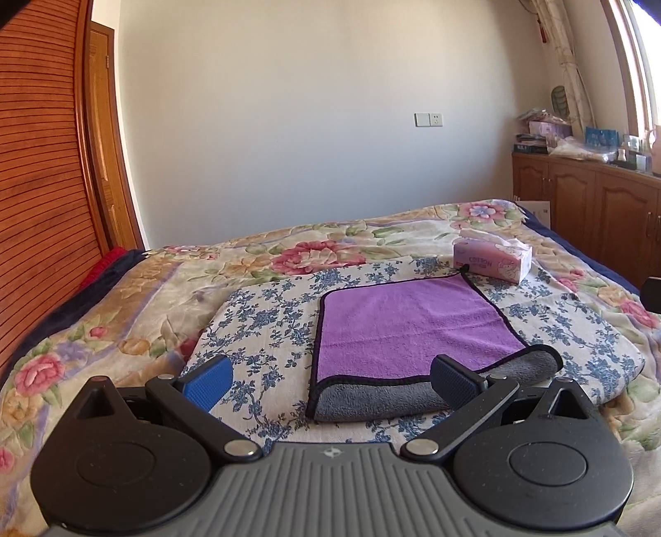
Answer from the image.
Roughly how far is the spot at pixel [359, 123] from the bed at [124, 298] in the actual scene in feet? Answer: Approximately 5.0 feet.
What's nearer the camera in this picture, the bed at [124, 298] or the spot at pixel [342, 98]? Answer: The bed at [124, 298].
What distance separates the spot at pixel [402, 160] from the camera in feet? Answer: Approximately 5.6 feet.
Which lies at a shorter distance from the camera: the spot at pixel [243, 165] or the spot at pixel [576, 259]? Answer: The spot at pixel [576, 259].
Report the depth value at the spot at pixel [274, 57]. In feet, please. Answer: Approximately 4.6 feet.
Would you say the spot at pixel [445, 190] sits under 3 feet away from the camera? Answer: No.
